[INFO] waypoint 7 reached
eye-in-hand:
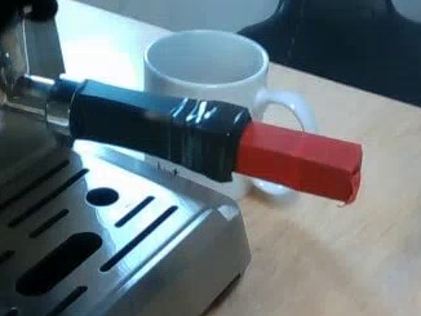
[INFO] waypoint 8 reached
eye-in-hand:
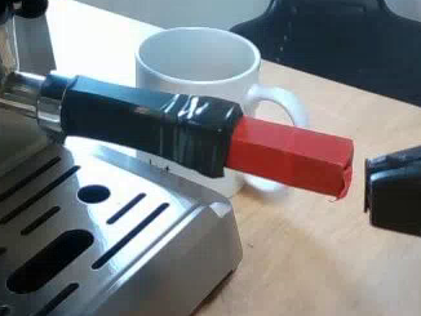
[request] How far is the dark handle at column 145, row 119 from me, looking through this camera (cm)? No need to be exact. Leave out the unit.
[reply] 30
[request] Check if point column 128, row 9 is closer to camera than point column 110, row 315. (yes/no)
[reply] No
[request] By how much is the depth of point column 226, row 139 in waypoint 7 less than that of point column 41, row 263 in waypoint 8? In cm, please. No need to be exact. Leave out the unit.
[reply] 10
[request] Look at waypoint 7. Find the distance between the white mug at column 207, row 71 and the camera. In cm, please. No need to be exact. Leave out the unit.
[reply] 55
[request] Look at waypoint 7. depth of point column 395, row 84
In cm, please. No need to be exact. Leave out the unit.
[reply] 111
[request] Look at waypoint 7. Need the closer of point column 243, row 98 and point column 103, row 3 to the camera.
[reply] point column 243, row 98
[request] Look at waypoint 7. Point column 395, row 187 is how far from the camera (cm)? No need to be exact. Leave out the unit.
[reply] 56
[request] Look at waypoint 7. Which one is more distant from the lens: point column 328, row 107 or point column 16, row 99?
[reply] point column 328, row 107
